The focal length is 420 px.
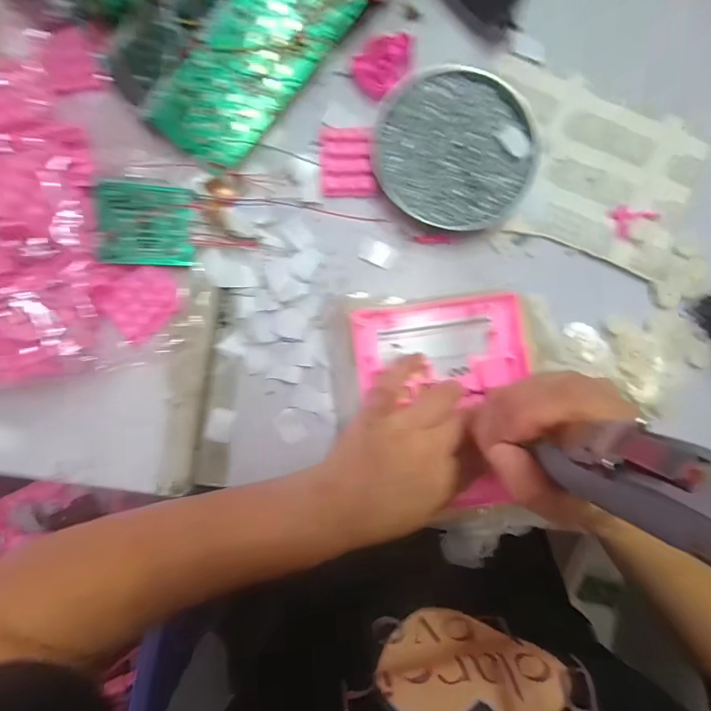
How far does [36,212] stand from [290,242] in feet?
0.59

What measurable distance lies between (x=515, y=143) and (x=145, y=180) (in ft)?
1.01

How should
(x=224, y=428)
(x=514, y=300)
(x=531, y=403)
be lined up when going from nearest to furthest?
(x=531, y=403) → (x=514, y=300) → (x=224, y=428)

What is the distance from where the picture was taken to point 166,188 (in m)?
0.34

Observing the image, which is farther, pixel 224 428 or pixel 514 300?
pixel 224 428

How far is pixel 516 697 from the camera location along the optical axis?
21.0 cm

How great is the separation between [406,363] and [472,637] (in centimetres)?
17.2

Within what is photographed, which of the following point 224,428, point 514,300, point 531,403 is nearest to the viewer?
point 531,403

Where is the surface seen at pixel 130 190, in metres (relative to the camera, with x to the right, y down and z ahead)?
(-0.182, -0.133, 0.337)

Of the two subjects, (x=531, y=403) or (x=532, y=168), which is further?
(x=532, y=168)

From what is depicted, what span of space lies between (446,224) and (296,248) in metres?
0.13

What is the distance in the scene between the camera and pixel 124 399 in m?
0.34

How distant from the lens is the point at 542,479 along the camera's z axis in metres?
0.20

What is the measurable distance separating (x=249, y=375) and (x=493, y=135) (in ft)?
0.96

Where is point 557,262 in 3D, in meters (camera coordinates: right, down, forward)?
(0.179, -0.083, 0.371)

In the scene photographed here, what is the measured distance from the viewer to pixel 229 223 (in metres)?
0.35

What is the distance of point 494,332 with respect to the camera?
1.097ft

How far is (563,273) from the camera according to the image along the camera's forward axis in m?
0.37

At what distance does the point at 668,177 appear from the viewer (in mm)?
375

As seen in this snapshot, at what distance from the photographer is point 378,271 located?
0.37 m

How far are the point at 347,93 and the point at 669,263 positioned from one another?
326mm

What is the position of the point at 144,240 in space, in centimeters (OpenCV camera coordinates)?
(-16.9, -9.3, 33.5)
